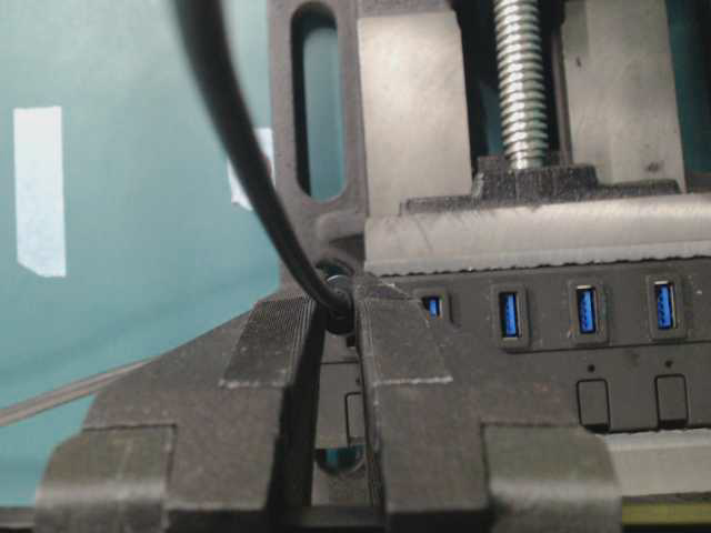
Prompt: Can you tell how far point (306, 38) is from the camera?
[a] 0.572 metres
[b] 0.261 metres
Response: b

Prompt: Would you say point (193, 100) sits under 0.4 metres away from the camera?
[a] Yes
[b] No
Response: a

